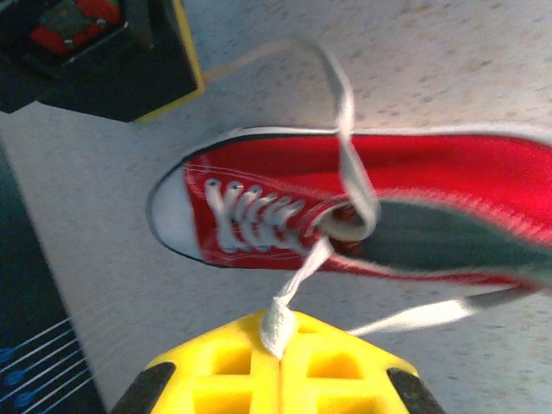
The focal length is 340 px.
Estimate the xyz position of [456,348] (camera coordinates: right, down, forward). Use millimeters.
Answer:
(107, 84, 198)

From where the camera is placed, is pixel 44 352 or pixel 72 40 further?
pixel 44 352

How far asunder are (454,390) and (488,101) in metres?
0.173

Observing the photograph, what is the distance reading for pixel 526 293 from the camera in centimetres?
16.1

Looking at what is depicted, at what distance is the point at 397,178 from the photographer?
154mm

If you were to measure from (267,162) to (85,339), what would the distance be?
18.59 inches

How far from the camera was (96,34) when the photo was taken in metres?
0.075

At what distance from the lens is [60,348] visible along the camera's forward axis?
50.0 centimetres

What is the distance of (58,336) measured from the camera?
49.7cm

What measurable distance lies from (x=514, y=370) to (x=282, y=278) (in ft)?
0.489

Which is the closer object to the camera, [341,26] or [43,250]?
[341,26]

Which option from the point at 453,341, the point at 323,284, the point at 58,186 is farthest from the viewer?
the point at 58,186

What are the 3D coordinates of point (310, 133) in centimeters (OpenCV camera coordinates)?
(1.9, -4.2, 19.2)

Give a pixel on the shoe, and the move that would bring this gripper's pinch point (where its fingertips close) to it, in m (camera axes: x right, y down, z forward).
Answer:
(388, 194), offset (0.049, -0.040, 0.058)

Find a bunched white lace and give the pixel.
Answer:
[302,277]

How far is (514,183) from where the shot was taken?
0.436 feet

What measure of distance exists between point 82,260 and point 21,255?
116 millimetres

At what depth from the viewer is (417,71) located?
162mm

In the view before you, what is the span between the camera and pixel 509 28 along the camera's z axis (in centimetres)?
14.0
